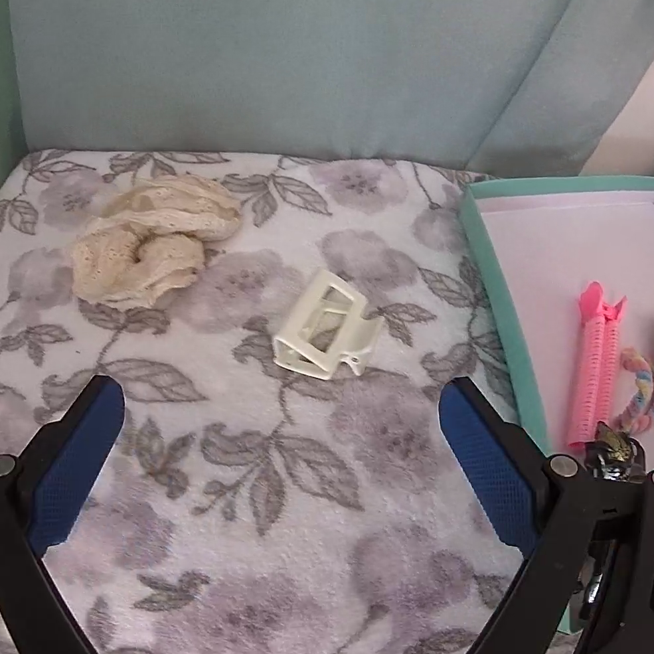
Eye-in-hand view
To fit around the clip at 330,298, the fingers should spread 2 inches.
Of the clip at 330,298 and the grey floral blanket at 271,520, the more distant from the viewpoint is the clip.
